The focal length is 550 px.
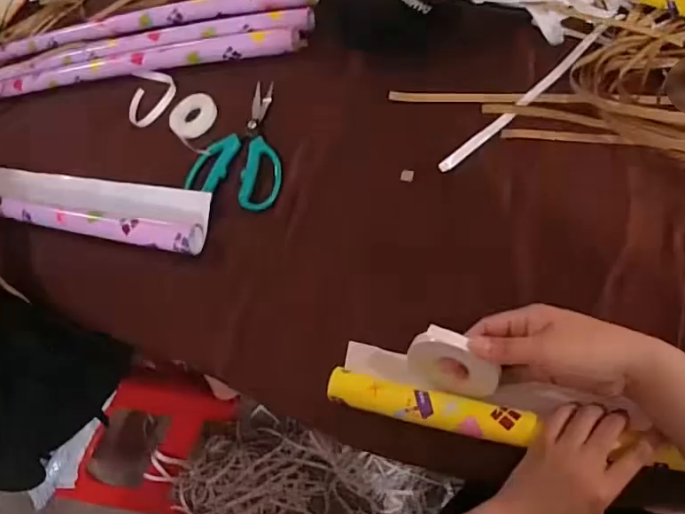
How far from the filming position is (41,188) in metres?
0.612

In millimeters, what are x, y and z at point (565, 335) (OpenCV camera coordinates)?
(148, 55, 340)

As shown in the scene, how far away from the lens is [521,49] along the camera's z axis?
1.722 feet

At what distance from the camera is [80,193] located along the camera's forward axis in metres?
0.588

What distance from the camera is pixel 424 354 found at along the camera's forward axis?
0.404 metres

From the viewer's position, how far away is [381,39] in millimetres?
568

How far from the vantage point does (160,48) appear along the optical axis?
0.647 metres

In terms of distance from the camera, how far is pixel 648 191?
1.443 ft

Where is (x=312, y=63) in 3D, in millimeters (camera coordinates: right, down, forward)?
(-35, -218, 589)

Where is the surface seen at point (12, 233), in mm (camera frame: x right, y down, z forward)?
(-441, -23, 631)

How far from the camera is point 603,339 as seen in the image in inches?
13.06

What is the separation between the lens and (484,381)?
0.392 meters
